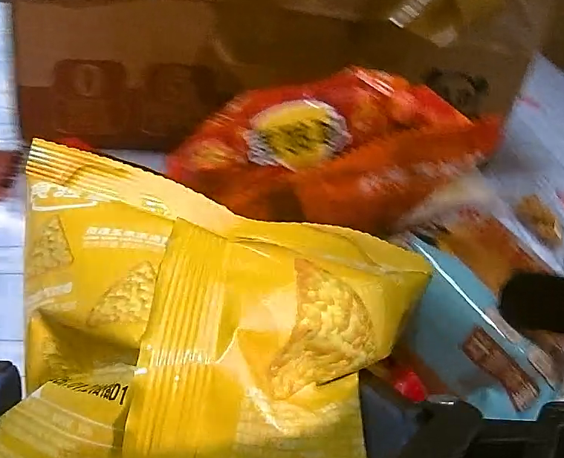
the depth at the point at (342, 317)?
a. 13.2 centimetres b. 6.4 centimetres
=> a
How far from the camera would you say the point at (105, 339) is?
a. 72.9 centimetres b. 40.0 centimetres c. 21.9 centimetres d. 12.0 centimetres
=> d
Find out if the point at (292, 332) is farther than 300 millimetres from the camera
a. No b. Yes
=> a
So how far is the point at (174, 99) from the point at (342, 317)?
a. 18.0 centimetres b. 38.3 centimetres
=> a
